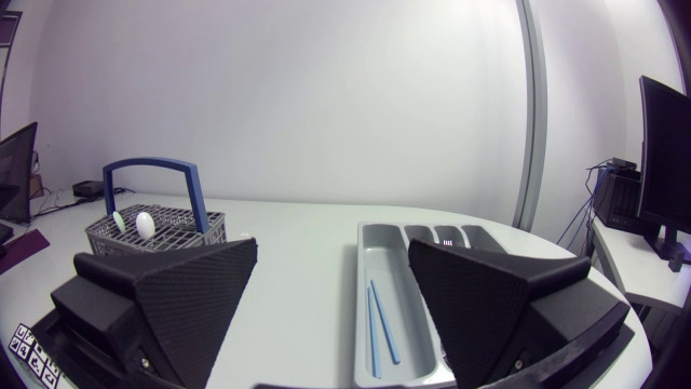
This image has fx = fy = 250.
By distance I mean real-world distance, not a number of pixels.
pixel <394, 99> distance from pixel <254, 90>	459 mm.
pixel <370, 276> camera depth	405 mm.
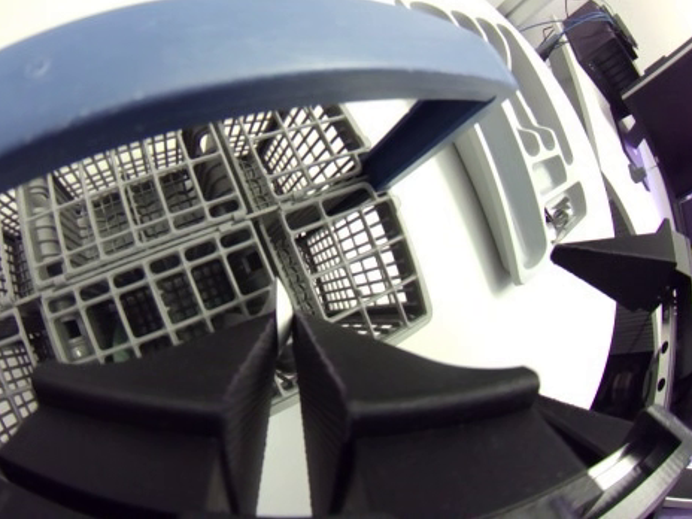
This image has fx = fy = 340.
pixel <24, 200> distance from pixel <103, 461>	124 mm.
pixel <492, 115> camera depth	368 mm.
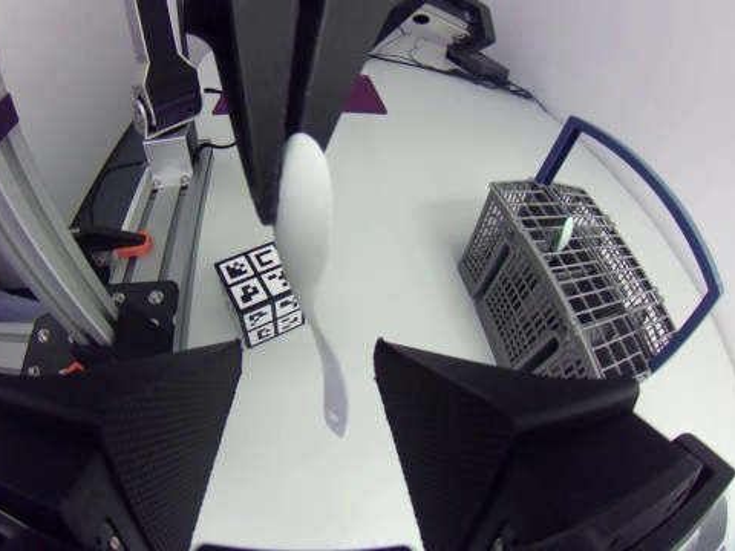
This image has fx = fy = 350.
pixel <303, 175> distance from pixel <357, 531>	260 mm.
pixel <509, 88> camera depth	904 mm.
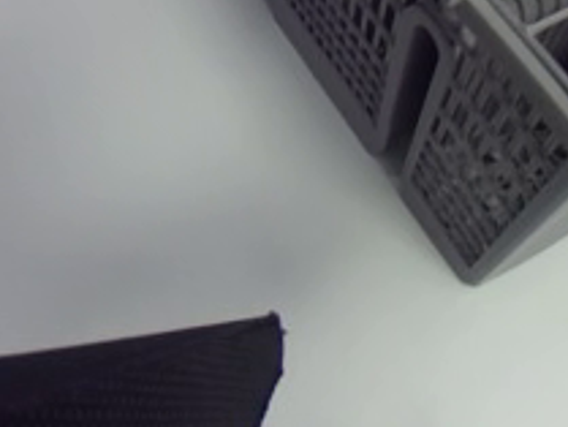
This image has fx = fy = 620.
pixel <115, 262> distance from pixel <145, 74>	80 mm.
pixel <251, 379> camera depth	99 mm.
